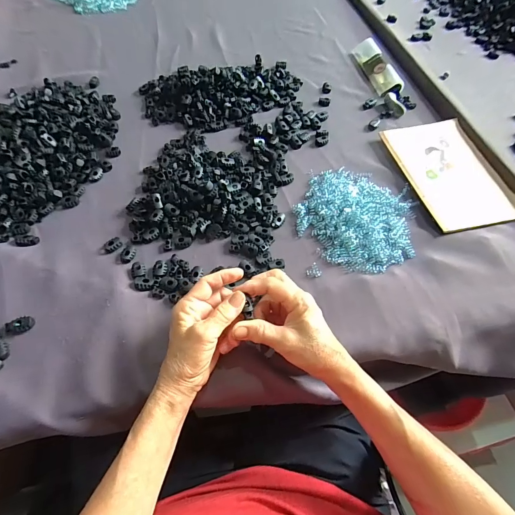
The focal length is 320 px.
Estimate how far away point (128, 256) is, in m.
0.408
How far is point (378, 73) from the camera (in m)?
0.603
